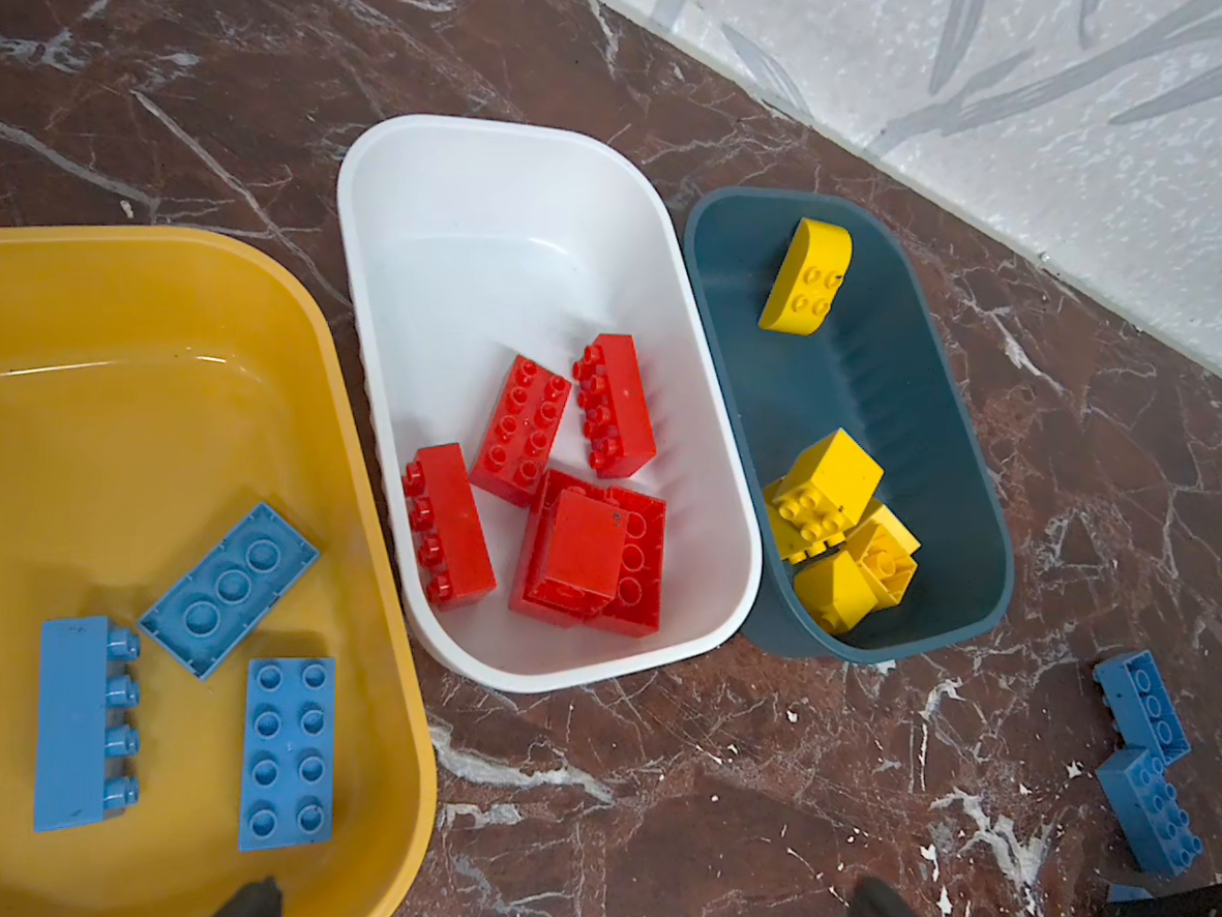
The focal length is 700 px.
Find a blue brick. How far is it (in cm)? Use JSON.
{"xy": [218, 602], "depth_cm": 27.8}
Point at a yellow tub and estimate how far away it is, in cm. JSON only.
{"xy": [32, 405], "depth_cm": 27.8}
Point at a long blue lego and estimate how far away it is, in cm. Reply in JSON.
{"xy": [87, 646], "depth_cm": 23.7}
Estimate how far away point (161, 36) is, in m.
0.350
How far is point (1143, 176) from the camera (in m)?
0.561
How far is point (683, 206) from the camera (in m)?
0.456
